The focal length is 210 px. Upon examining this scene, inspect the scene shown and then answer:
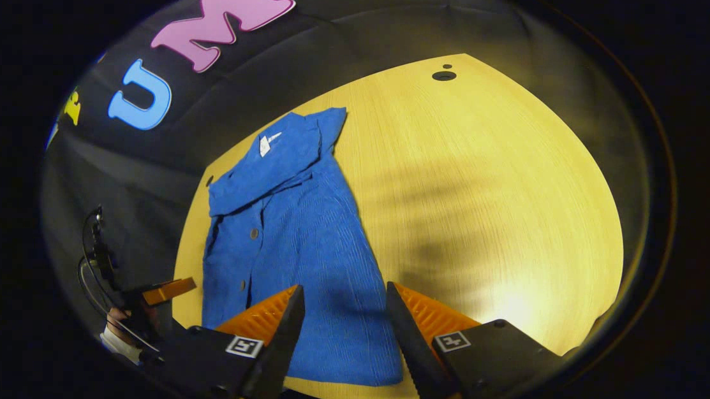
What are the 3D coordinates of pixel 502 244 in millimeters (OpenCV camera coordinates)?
(159, 51, 171)

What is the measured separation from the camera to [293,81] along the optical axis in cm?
47.1

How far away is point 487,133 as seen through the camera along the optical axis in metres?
0.240

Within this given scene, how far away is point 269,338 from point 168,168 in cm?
111.4

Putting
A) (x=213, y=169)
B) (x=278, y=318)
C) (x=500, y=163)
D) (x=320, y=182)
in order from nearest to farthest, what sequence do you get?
(x=278, y=318) → (x=500, y=163) → (x=320, y=182) → (x=213, y=169)

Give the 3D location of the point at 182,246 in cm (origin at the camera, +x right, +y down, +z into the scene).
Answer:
(-63.2, 19.2, 52.9)

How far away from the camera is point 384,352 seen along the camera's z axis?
0.157 metres

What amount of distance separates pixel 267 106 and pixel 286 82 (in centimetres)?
11.6

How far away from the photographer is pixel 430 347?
0.209 feet

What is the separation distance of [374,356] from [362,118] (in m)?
0.438

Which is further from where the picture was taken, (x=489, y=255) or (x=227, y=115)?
(x=227, y=115)

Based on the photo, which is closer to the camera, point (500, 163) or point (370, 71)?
point (500, 163)

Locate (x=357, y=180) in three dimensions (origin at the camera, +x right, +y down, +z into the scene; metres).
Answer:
(0.004, -0.032, 0.305)

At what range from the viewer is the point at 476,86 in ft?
0.958

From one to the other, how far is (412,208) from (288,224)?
19.0 cm

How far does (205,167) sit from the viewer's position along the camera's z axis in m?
0.779

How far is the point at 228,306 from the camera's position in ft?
0.874

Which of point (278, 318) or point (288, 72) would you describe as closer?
point (278, 318)

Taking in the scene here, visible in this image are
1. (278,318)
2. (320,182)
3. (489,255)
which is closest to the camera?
(278,318)

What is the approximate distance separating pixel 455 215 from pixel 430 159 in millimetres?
98

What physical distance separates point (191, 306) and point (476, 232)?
65.4cm

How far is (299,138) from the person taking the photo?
41.4 cm

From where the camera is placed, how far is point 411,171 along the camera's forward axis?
0.271 metres
